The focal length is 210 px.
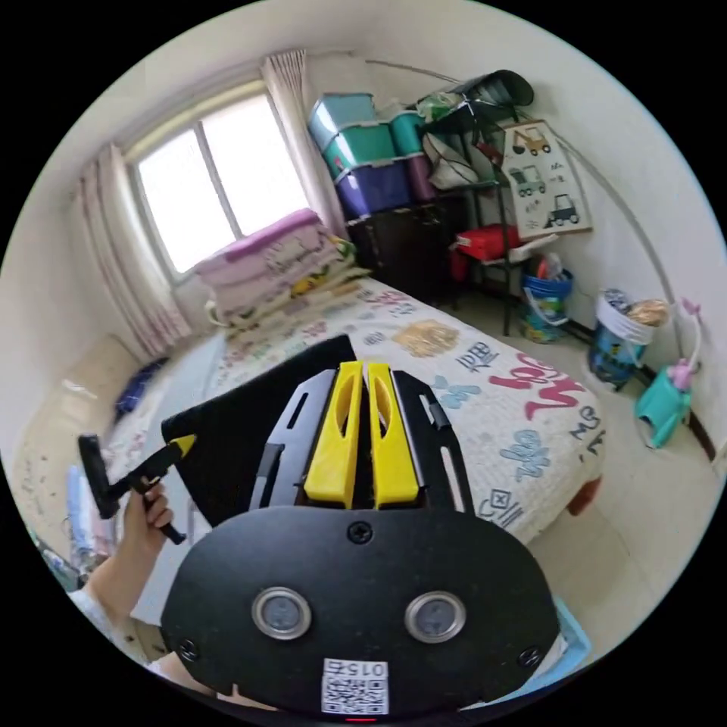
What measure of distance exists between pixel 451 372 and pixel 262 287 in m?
1.338

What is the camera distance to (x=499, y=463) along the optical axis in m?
0.323

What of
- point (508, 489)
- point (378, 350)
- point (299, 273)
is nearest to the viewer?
point (508, 489)

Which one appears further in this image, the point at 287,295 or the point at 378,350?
the point at 287,295

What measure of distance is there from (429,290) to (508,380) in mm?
1532

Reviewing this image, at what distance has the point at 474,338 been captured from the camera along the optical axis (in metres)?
0.618

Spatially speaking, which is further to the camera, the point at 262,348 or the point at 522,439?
the point at 262,348

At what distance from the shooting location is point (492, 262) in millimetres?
1197

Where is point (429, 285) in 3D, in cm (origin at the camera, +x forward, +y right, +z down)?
(174.9, 63.1, -74.4)

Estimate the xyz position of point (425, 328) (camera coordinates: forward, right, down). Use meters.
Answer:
(0.770, 0.250, -0.156)

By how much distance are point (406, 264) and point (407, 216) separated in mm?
392

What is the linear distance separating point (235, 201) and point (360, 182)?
4.761ft

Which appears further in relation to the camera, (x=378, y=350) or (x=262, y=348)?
(x=262, y=348)

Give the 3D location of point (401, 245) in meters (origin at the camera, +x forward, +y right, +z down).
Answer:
(1.510, 0.342, -0.982)

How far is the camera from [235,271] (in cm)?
122.3

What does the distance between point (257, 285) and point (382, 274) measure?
945mm

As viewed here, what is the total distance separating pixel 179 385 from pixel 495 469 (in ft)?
5.836

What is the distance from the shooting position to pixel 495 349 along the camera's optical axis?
21.48 inches

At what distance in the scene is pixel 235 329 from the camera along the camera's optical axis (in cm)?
145.0

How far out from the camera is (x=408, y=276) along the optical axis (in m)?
1.650

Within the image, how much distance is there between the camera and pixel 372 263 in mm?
1585

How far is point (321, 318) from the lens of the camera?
1.173m

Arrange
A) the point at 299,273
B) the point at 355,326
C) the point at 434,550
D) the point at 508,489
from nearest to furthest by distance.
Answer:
the point at 434,550 → the point at 508,489 → the point at 355,326 → the point at 299,273
